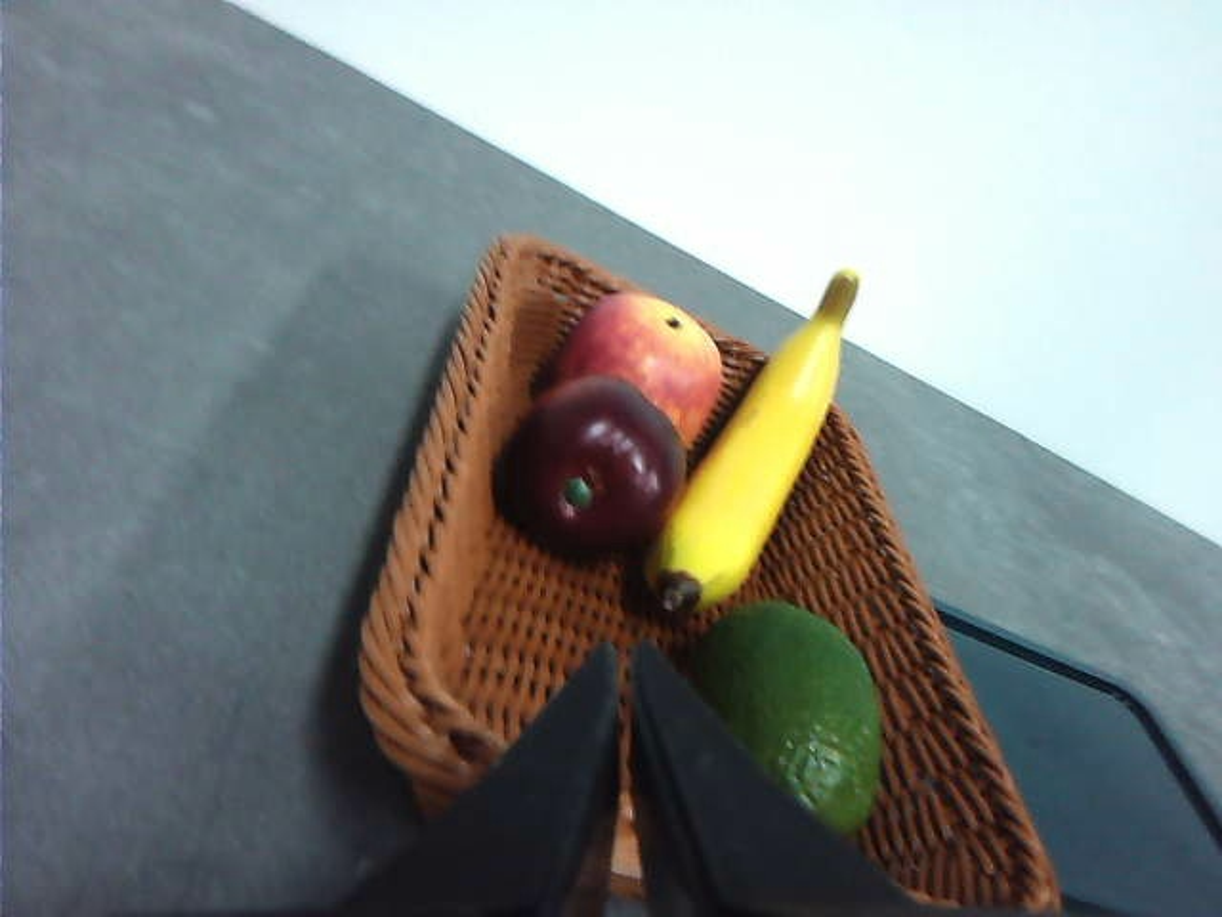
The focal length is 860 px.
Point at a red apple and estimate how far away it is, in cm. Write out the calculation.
Position in the image: (644, 352)
Edges: (574, 329), (721, 392)
Span in pixels = sqrt((721 - 574)^2 + (392 - 329)^2) = 160 px
True span: about 6.6 cm
Distance from the camera = focal length * true span / span in pixels = 860 * 6.6 / 160 = 35.5 cm
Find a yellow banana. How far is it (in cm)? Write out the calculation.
Position in the image: (749, 469)
Edges: (728, 423), (807, 463)
Span in pixels = sqrt((807 - 728)^2 + (463 - 423)^2) = 89 px
True span: about 3.8 cm
Distance from the camera = focal length * true span / span in pixels = 860 * 3.8 / 89 = 36.7 cm
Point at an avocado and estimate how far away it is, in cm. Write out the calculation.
Position in the image: (793, 709)
Edges: (725, 613), (879, 786)
Span in pixels = sqrt((879 - 725)^2 + (786 - 613)^2) = 232 px
True span: about 6.6 cm
Distance from the camera = focal length * true span / span in pixels = 860 * 6.6 / 232 = 24.5 cm
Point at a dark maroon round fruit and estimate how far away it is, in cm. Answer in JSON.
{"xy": [594, 465], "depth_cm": 28.9}
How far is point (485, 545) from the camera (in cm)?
29.7
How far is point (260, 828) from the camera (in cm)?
20.1
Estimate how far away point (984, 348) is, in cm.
79.5
